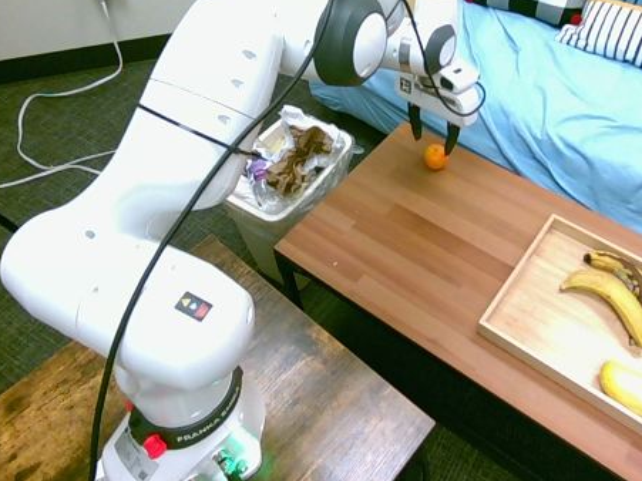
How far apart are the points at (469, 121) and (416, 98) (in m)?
0.13
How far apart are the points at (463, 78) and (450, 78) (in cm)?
2.5
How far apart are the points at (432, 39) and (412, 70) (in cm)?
6.4
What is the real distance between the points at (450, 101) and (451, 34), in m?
0.16
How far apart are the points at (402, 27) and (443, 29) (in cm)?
24.9
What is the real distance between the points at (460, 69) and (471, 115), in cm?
9.4
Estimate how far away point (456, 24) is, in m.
1.05
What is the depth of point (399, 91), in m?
1.22
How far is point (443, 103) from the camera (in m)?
1.14
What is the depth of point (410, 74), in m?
1.01
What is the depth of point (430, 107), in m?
1.17
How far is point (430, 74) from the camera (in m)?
0.99
